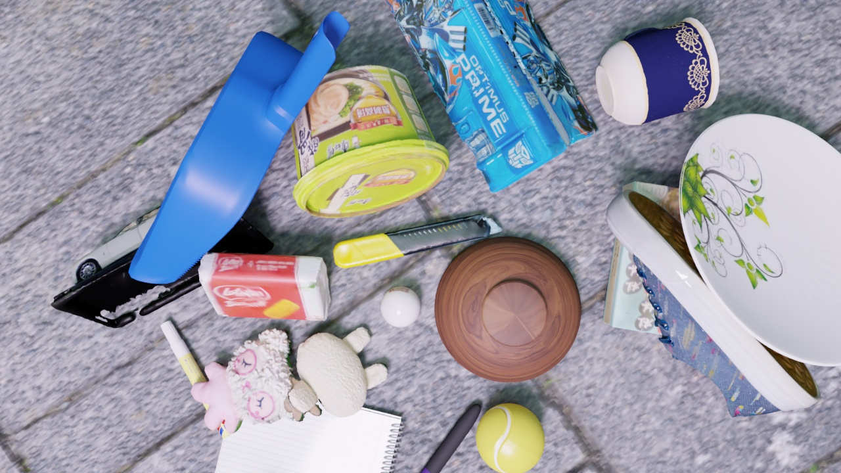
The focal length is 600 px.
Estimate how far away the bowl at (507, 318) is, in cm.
58.1
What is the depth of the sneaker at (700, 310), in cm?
53.1
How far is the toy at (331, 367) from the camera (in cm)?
59.2
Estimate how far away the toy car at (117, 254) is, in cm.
59.9
